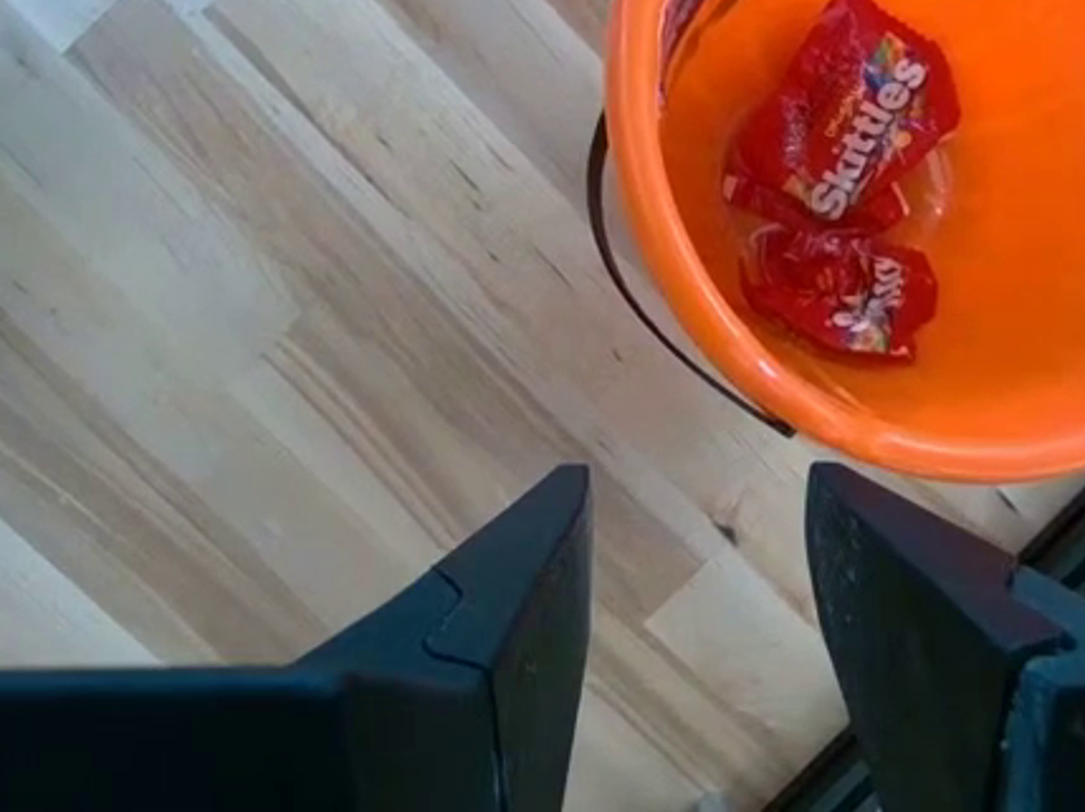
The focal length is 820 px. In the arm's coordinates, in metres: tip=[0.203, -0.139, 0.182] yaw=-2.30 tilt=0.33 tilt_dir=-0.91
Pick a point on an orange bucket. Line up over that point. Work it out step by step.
Orange bucket: pixel (1023, 180)
Going straight down, the gripper lands at: (633, 386)
Error right in the image: about 0.126 m
Error up in the image: about 0.070 m
Image right, in the arm's axes = (cos(yaw), sin(yaw)) = (cos(-2.30), sin(-2.30)) = (-0.666, -0.746)
Image up, in the arm's axes = (-sin(yaw), cos(yaw)) = (0.746, -0.666)
Move = error right * image right + error up * image up = 0.126 * (-0.666, -0.746) + 0.070 * (0.746, -0.666) = (-0.032, -0.141) m
New position = tip + move = (0.203, -0.139) + (-0.032, -0.141) = (0.171, -0.280) m
Length of the move = sqrt((-0.032)^2 + (-0.141)^2) = 0.145 m
Lined up before the move (within 0.02 m)? 0.145 >= 0.02, so no
